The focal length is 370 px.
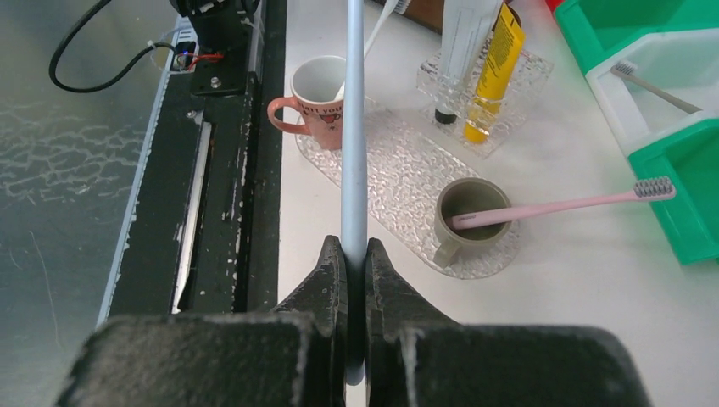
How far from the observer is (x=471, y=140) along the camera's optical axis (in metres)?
0.423

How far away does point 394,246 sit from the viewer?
0.370 meters

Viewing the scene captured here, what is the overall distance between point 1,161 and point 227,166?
0.276 metres

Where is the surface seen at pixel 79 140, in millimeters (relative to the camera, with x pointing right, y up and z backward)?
(-348, 78, -445)

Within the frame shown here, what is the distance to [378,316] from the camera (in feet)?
0.240

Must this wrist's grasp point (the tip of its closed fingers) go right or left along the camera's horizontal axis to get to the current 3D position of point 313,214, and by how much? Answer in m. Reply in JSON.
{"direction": "left", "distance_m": 0.051}

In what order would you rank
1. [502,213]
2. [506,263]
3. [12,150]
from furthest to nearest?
[12,150]
[506,263]
[502,213]

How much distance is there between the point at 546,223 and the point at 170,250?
386 mm

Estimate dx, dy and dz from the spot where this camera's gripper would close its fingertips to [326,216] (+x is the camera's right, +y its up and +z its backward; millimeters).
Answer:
(-37, 3, -239)

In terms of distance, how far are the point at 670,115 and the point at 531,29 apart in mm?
211

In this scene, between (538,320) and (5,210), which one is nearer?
(538,320)

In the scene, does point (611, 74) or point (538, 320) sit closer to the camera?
point (538, 320)

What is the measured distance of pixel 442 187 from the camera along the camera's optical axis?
0.399 meters

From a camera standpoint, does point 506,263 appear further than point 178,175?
No

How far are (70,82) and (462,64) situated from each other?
51.8 cm

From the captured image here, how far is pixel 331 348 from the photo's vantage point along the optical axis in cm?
4.3

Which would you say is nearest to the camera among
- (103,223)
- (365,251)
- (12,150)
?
(365,251)

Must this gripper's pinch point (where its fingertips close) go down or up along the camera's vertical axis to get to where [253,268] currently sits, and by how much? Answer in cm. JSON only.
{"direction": "down", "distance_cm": 4.9}

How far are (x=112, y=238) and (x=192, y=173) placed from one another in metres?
0.105

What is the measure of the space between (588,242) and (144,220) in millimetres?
461

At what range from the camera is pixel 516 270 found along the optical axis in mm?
353

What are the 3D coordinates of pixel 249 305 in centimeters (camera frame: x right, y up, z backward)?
(-10.9, -9.8, -35.1)

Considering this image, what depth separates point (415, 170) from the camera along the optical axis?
1.348ft

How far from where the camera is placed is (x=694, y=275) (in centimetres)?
34.4

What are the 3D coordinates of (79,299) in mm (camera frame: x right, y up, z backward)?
(-274, -93, -350)

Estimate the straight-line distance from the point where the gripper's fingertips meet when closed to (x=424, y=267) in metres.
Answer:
0.223

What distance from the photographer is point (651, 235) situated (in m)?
0.366
